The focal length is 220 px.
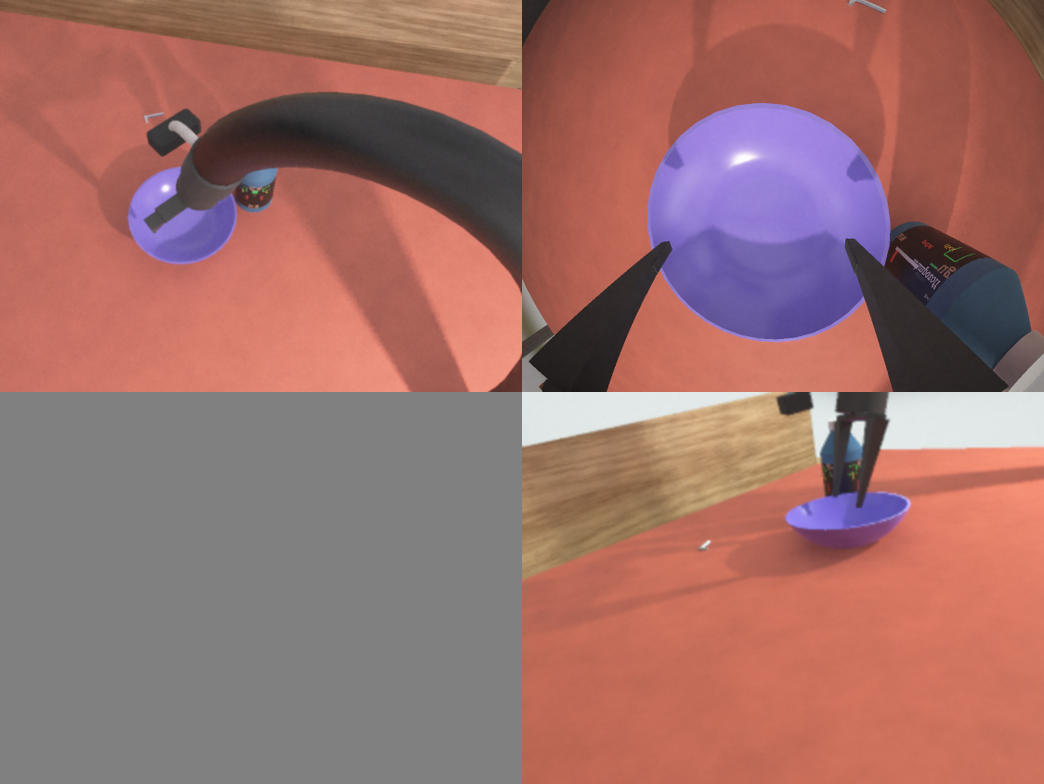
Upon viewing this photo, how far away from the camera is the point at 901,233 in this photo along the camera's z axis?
0.489 feet

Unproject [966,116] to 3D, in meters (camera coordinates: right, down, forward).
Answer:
(0.162, -0.071, 0.143)

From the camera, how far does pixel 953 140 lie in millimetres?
148

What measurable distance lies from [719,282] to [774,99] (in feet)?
0.495

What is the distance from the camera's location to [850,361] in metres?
0.184

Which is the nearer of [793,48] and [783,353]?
[793,48]

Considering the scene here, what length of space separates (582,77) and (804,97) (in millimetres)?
293

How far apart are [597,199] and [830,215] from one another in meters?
0.246

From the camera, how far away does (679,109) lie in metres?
0.170

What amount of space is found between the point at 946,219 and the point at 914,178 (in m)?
0.051

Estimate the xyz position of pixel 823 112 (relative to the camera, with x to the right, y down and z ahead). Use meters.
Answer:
(0.030, -0.062, 0.158)

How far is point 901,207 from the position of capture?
0.160 meters

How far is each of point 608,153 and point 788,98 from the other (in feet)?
0.631

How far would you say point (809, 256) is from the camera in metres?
0.168

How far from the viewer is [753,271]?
0.175m

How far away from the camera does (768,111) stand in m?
0.125

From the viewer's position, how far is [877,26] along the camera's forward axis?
14.2 cm

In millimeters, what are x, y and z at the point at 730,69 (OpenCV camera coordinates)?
(-45, -104, 161)

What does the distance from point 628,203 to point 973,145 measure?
0.332m
